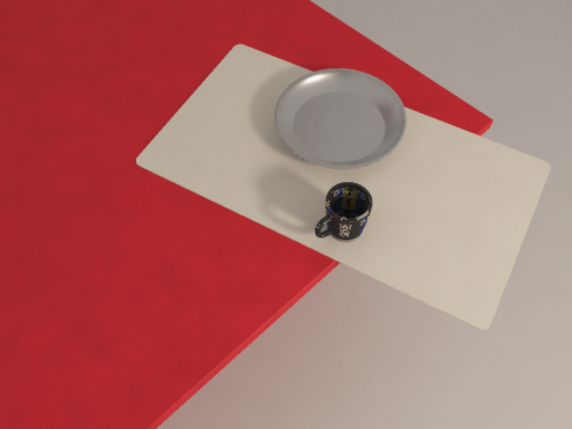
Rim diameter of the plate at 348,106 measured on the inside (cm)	23.9 cm
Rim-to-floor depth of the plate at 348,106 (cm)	2.9 cm
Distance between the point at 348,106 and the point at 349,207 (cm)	24.7 cm
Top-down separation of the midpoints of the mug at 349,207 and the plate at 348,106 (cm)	22.6 cm
